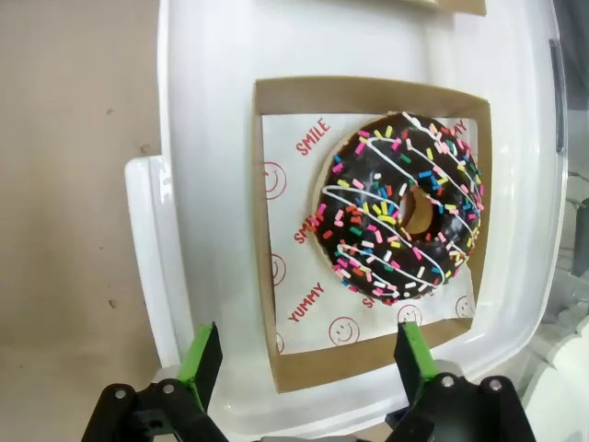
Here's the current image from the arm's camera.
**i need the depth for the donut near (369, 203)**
It's roughly 14.0 centimeters from the lens.

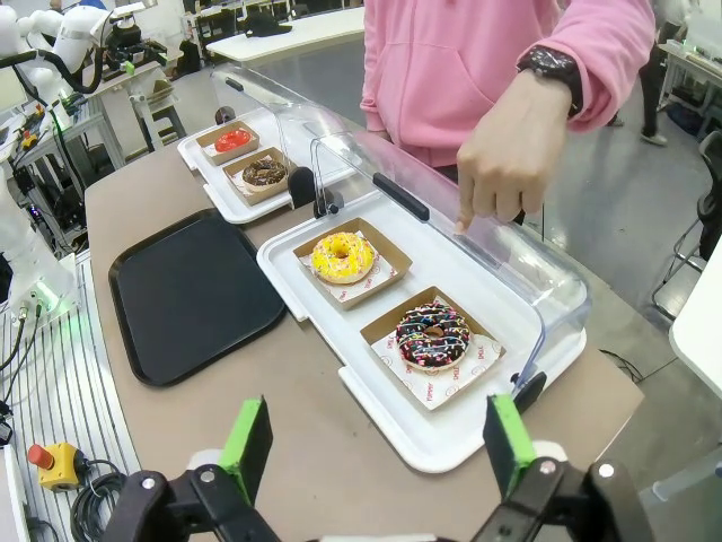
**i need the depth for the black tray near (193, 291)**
It's roughly 66.9 centimeters from the lens.

